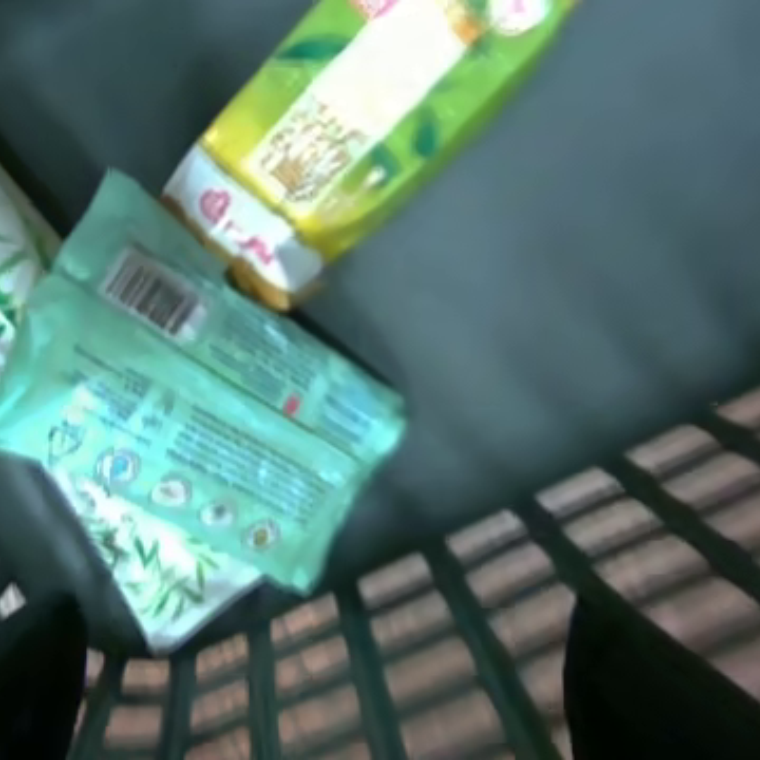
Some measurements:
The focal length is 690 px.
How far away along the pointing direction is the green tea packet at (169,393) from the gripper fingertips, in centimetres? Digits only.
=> 11.0
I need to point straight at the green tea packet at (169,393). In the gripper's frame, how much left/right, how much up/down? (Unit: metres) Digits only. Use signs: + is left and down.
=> +0.042, +0.020
